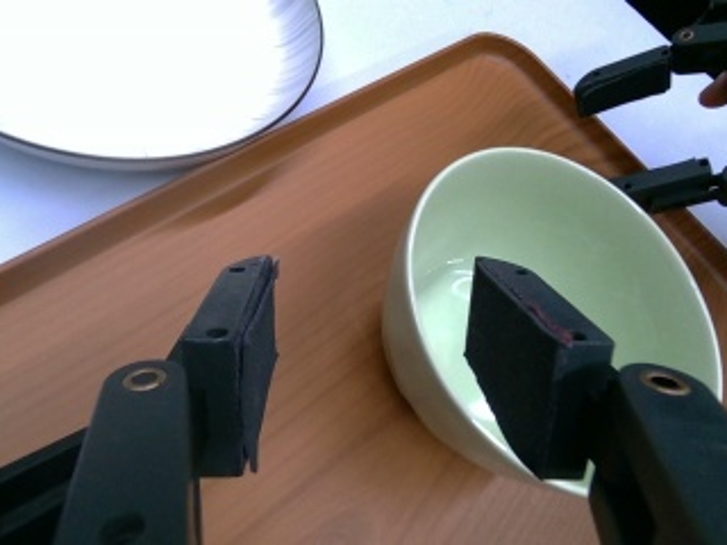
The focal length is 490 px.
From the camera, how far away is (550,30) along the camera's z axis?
36.4cm

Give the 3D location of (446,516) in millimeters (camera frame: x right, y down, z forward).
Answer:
(31, 92, 187)

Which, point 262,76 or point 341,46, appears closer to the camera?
point 262,76

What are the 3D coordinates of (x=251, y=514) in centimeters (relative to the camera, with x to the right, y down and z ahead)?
(-3.8, 8.1, 16.2)

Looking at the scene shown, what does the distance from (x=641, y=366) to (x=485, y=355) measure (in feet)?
0.096

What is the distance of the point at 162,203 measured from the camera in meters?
0.189

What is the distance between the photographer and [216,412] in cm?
7.4

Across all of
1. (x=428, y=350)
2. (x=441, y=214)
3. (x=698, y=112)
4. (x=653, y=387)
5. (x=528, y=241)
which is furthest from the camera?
(x=698, y=112)

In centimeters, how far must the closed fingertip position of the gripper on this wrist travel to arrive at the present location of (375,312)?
9.9

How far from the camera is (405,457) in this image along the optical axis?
191 mm

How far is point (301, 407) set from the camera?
18.3cm

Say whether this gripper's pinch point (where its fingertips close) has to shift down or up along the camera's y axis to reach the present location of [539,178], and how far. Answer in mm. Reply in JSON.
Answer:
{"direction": "up", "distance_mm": 44}

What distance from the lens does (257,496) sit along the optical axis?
0.165 metres

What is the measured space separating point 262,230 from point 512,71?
0.204m

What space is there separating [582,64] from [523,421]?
0.347m

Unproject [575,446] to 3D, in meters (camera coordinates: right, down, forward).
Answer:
(0.033, 0.027, 0.079)

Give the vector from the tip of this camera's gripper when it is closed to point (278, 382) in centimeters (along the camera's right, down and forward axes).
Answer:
(-3.3, 3.4, 7.0)

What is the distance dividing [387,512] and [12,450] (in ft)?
0.415

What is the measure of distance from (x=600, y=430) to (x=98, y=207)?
0.606 feet

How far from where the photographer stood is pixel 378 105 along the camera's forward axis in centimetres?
26.1

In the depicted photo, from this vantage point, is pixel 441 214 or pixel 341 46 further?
pixel 341 46

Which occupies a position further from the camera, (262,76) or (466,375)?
(262,76)

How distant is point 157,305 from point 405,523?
121mm

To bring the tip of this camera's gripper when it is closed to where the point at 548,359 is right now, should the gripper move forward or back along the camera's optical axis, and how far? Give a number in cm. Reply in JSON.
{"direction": "back", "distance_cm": 3.7}

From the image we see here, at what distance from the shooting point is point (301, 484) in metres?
0.172

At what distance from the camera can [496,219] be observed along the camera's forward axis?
8.40 inches

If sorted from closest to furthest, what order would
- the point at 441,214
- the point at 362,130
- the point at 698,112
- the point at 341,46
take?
the point at 441,214 < the point at 362,130 < the point at 341,46 < the point at 698,112
